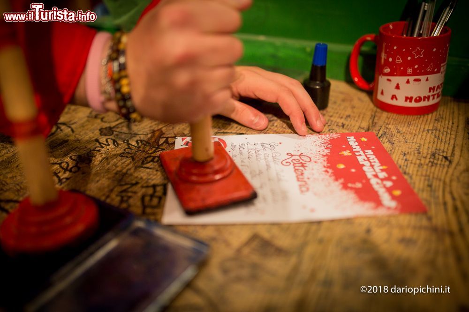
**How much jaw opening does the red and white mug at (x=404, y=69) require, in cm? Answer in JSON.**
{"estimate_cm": 10.8}

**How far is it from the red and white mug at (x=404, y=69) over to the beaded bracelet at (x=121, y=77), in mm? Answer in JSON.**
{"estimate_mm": 315}

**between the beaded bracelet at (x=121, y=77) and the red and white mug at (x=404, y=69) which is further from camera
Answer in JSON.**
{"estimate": "red and white mug"}

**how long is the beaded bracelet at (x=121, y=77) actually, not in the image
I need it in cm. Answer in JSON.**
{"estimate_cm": 7.5}

